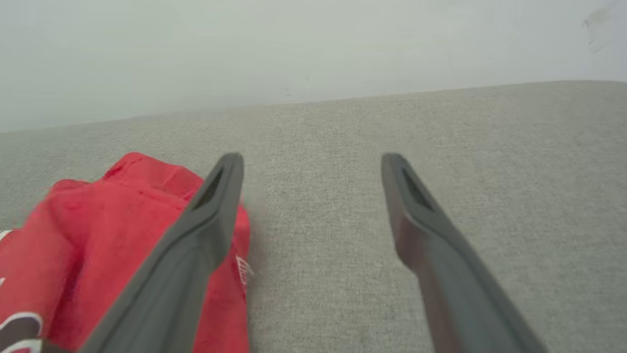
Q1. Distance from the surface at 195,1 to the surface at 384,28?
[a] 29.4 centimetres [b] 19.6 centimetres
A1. [a]

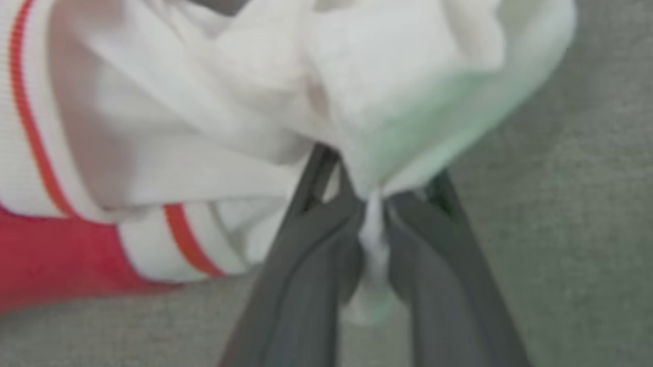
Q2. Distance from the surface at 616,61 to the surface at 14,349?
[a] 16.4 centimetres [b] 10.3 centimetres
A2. [a]

